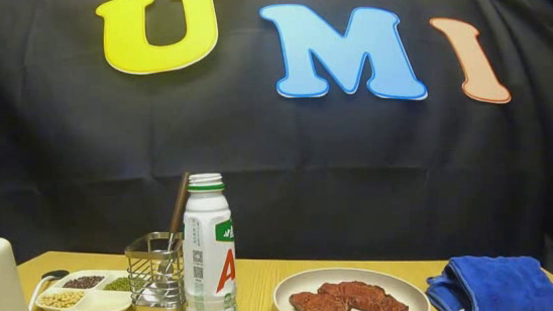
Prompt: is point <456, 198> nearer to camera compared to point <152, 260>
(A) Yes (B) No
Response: (B)

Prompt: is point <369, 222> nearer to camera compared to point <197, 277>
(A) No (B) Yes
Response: (A)

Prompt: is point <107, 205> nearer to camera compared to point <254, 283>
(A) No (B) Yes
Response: (A)

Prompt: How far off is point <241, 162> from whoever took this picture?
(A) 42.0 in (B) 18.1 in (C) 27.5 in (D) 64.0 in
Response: (C)

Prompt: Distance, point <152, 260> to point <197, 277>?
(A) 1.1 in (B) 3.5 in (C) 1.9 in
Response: (B)

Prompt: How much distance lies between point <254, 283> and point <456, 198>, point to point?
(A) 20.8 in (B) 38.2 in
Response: (A)

